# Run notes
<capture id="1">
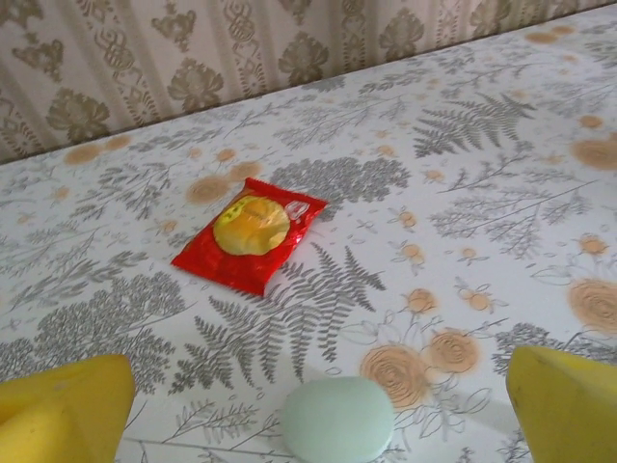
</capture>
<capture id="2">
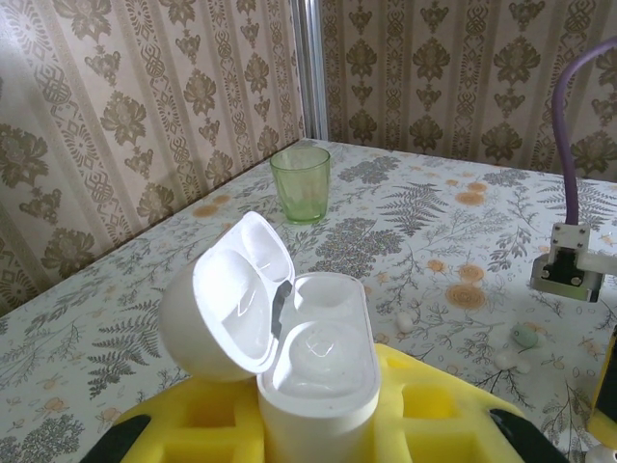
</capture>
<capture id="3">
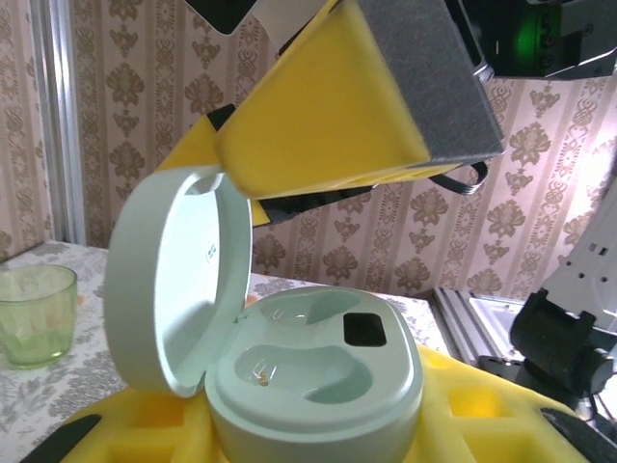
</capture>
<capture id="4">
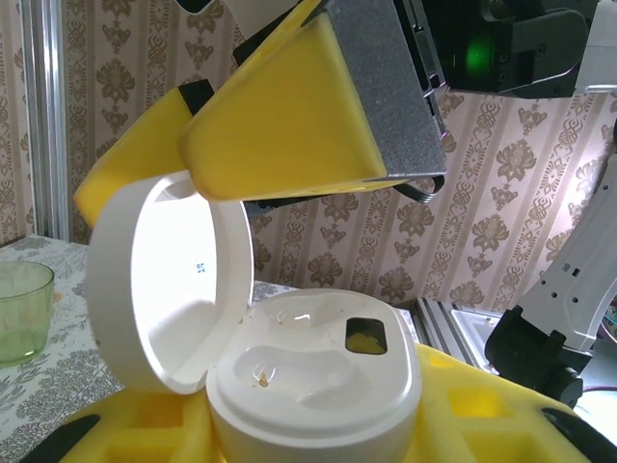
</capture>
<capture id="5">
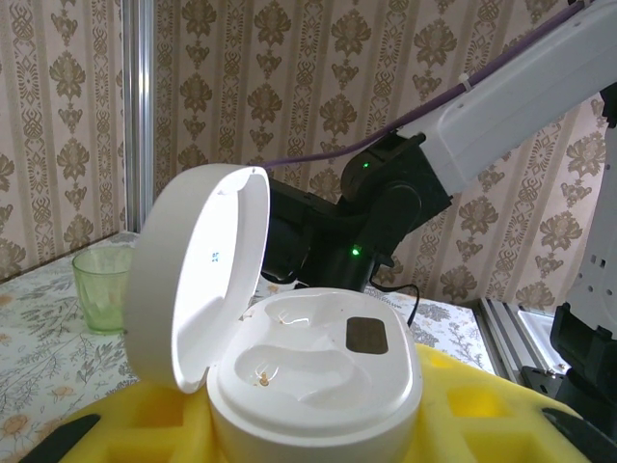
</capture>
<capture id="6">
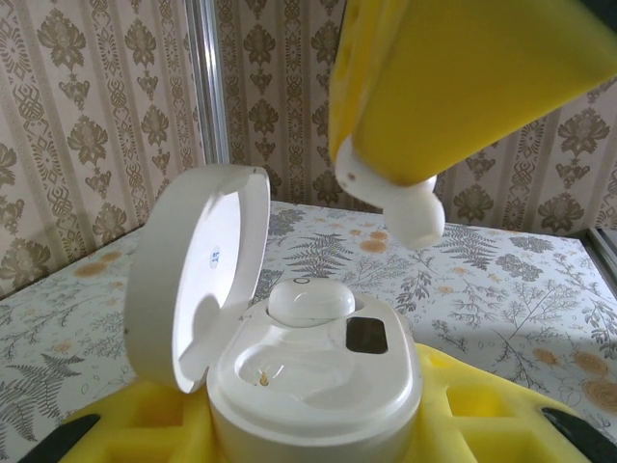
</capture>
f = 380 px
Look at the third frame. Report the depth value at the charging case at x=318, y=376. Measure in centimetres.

About 6.8 cm from the camera.

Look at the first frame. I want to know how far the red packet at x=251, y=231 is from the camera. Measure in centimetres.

29.4 cm or so.

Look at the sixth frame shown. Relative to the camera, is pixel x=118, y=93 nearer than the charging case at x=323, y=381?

Nope.

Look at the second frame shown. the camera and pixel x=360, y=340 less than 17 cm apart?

Yep.

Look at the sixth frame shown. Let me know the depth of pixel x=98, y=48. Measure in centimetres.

Approximately 55.6 cm.

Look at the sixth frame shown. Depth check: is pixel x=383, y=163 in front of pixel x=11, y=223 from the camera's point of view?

Yep.

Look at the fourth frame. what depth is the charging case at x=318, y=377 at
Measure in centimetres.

The camera is 6.4 cm from the charging case at x=318, y=377.

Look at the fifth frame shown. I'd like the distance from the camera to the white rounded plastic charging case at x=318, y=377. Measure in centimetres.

6.5 cm from the camera.

